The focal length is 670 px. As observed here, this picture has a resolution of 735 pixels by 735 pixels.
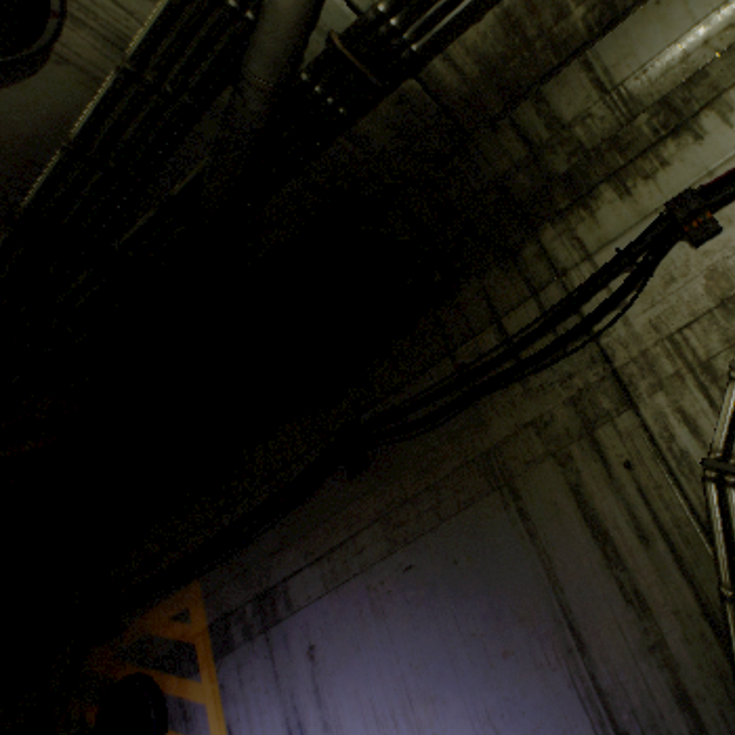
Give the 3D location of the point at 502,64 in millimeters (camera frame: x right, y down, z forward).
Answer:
(939, -2043, 4453)

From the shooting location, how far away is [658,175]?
4342mm

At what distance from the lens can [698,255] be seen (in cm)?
401

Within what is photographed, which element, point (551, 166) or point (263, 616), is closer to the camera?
point (551, 166)

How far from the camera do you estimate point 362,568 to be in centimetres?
500

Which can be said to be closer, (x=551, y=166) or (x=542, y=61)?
(x=542, y=61)

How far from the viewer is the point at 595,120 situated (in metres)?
4.73

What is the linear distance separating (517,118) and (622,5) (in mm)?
1004

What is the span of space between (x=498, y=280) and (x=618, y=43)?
6.06ft

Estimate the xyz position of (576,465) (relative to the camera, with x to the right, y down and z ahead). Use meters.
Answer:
(1.37, 0.63, 4.16)

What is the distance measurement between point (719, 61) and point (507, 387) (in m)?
2.68

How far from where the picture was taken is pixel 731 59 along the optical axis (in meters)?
4.23

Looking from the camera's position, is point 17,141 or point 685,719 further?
point 17,141

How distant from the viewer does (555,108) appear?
4.78 m

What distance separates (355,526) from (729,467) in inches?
108

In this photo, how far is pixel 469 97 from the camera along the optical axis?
15.1ft

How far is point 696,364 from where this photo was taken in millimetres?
3834

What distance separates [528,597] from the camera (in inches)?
162

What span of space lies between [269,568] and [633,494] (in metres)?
3.02

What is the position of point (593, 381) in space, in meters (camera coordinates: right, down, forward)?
(1.51, 0.09, 4.24)

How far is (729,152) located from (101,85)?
377 cm

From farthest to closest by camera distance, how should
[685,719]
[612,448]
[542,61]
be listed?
1. [542,61]
2. [612,448]
3. [685,719]

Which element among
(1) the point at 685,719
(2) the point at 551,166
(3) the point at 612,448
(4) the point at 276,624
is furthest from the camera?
(4) the point at 276,624
